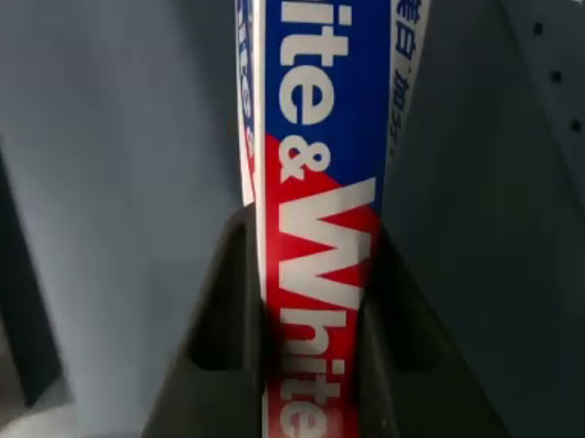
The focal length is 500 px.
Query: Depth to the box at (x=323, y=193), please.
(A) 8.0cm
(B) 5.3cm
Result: A
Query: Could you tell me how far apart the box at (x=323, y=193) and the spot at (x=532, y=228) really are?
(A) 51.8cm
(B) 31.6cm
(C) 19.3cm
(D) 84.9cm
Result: C
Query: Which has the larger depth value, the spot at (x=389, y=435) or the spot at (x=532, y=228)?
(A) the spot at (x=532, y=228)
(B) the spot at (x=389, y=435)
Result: A
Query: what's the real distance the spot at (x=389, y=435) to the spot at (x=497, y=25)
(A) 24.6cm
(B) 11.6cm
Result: A
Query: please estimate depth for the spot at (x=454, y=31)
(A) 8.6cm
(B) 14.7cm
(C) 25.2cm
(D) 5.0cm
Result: C
